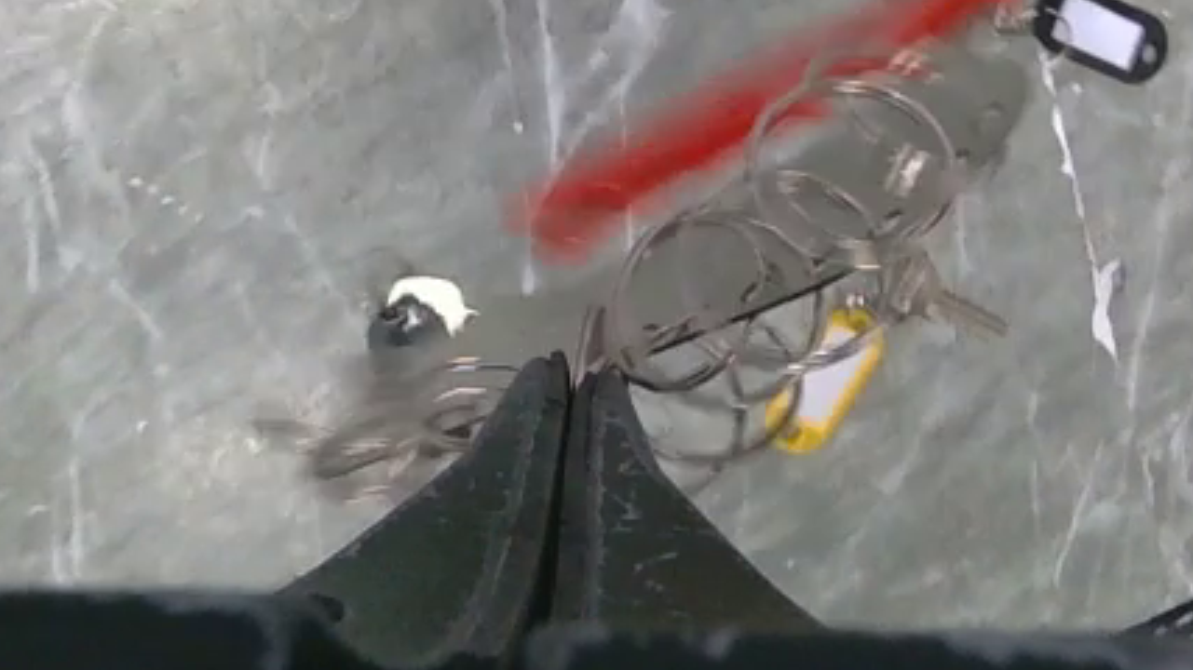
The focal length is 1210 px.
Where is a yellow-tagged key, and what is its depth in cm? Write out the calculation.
Location: (833, 389)
Endpoints: (783, 447), (870, 320)
Size in the image = √((870 − 783)² + (447 − 320)²) = 154 px
Actual size ≈ 4.8 cm
Depth = focal length × actual size / size in the image = 1210 × 4.8 / 154 = 37.7 cm
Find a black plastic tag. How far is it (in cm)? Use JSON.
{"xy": [1096, 29], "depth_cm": 36.5}
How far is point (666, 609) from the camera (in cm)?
7.7
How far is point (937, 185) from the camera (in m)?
0.370
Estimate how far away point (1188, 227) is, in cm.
39.2
